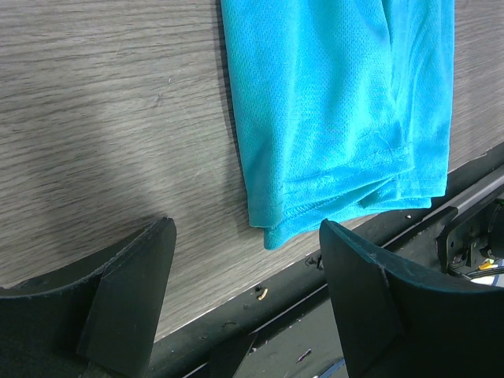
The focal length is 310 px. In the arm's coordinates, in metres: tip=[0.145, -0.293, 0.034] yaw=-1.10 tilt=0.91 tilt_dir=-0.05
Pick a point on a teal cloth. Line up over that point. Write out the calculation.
Teal cloth: at (342, 83)
Where the gripper would land: (222, 219)
Gap right in the image: about 0.069 m
Gap up in the image: about 0.077 m
Image right, in the arm's axes = (cos(yaw), sin(yaw)) = (cos(-1.10), sin(-1.10)) = (0.454, -0.891)
Image up, in the arm's axes = (-sin(yaw), cos(yaw)) = (0.891, 0.454)
Move = gap right * image right + gap up * image up = 0.069 * (0.454, -0.891) + 0.077 * (0.891, 0.454) = (0.100, -0.027) m
Goal = tip + move = (0.145, -0.293) + (0.100, -0.027) = (0.245, -0.320) m
Length of the move = sqrt(0.100^2 + (-0.027)^2) = 0.104 m
Lined up already (within 0.02 m)? 0.104 >= 0.02, so no
